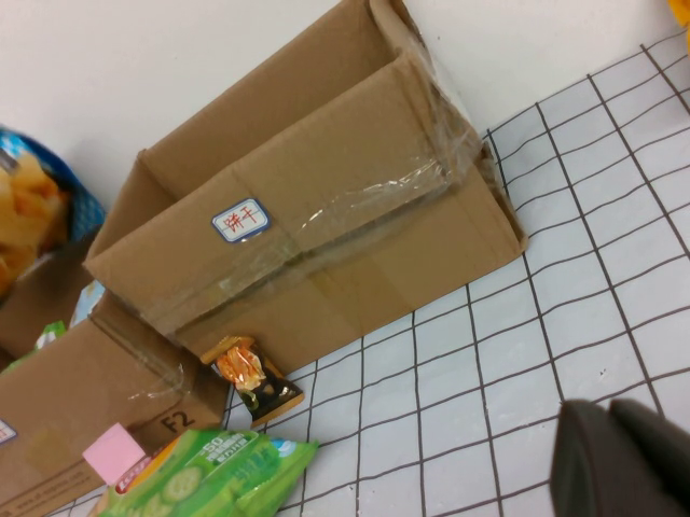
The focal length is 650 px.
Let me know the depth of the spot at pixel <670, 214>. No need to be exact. Roughly 0.44m.
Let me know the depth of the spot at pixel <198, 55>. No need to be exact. Roughly 0.59m.
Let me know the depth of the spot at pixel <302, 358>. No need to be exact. Roughly 0.56m.
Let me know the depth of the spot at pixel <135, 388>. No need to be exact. Roughly 0.54m.
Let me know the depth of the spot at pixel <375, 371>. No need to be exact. Roughly 0.51m.
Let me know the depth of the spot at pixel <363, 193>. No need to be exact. Roughly 0.43m.
